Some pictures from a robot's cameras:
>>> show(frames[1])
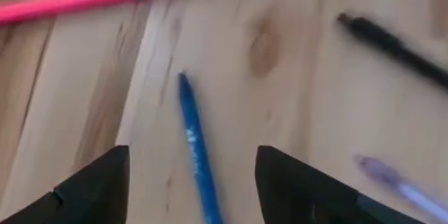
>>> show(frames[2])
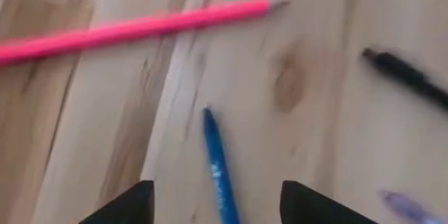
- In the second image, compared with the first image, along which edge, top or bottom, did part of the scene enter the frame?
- top
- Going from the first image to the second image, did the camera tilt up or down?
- up
